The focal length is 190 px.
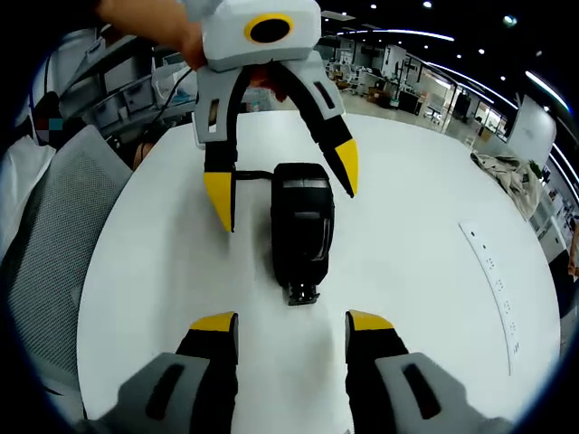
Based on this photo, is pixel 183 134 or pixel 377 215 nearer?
pixel 377 215

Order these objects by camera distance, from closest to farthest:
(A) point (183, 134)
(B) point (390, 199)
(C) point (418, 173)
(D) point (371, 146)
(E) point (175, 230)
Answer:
(E) point (175, 230)
(B) point (390, 199)
(C) point (418, 173)
(D) point (371, 146)
(A) point (183, 134)

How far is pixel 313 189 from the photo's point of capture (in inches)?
4.93

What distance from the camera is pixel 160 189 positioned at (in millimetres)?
246

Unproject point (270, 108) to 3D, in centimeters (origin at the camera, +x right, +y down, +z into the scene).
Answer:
(-12.0, -60.1, 86.4)

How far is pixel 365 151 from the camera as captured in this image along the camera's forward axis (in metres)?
0.337

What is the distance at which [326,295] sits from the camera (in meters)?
0.162

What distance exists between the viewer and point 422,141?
440mm

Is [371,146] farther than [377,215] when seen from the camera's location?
Yes

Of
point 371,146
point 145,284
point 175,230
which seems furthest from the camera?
point 371,146

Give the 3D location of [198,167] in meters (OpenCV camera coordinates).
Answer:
(-0.157, -0.093, 0.282)

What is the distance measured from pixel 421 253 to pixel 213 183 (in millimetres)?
231

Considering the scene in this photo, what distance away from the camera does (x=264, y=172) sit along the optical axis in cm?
26.3

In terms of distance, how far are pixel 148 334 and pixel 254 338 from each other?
10.6 centimetres

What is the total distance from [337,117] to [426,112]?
18.857 feet

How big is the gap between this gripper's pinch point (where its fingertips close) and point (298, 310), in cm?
2.9

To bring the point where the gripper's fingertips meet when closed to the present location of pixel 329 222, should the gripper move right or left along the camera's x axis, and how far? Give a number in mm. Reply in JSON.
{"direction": "right", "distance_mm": 20}

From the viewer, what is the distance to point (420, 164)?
336 millimetres

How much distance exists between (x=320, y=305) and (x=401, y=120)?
400.7cm

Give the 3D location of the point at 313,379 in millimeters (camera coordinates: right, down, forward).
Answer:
(16, 123, 113)

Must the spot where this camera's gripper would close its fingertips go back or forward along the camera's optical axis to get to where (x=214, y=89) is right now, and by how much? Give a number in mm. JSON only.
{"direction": "back", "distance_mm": 20}

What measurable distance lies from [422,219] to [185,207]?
0.323 metres

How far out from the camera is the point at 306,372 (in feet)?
0.385

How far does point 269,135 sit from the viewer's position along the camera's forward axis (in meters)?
0.360

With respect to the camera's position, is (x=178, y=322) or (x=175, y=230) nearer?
(x=178, y=322)

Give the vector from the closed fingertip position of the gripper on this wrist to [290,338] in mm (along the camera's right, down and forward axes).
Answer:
(-6, 32, 10)

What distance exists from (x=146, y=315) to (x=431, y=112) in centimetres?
603.5
